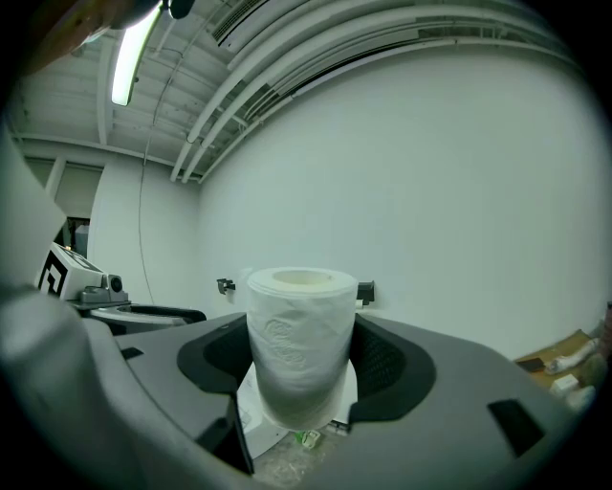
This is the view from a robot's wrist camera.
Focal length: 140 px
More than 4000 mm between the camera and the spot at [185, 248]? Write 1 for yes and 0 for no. 0
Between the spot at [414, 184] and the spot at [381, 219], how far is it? approx. 234 mm
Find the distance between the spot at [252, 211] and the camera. approx. 1174 mm
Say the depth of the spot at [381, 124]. approx. 633 mm
